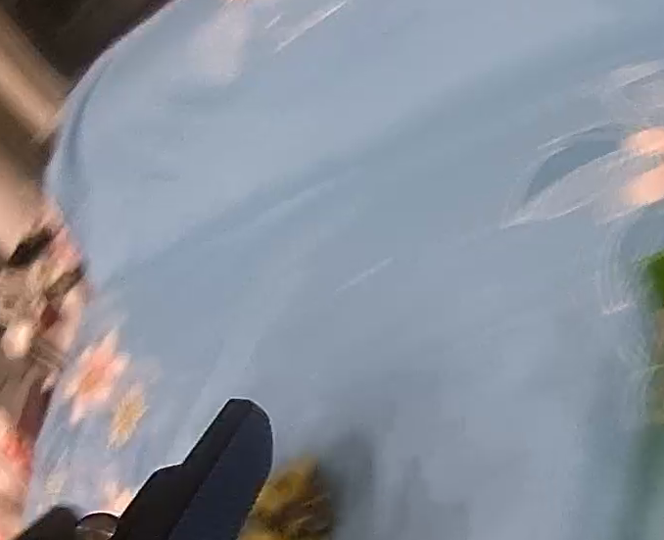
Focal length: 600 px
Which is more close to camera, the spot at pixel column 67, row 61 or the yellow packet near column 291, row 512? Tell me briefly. the yellow packet near column 291, row 512
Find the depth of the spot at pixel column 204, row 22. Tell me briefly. About 60.3 cm.
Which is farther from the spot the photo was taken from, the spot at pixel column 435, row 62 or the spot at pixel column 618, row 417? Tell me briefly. The spot at pixel column 435, row 62, it's more distant.
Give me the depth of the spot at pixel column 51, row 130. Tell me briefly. Looks like 135.9 cm.
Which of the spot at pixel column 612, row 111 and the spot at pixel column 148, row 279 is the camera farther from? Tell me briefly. That would be the spot at pixel column 148, row 279.
